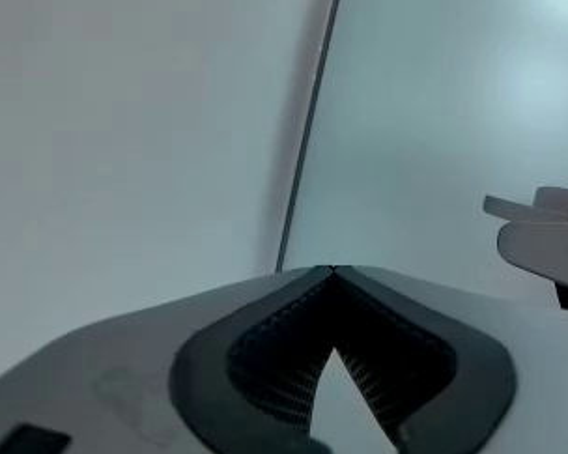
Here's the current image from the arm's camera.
Query: Where along the depth axis is the spot at column 531, row 85, counting from the camera?
A. 80.2 cm
B. 47.9 cm
Result: B.
Query: Can you tell how far the spot at column 286, row 253 is from the camera?
A. 198.9 cm
B. 100.7 cm
Result: B.
Query: which is deeper the spot at column 286, row 99 or the spot at column 204, row 90
A. the spot at column 204, row 90
B. the spot at column 286, row 99
Result: B.
Query: Which object lies further away from the lens, the spot at column 144, row 47 or the spot at column 333, row 200?
A. the spot at column 144, row 47
B. the spot at column 333, row 200
Result: B.
Query: From this vantage point, how far off is the spot at column 298, row 230?
A. 95.9 cm
B. 166.6 cm
Result: A.
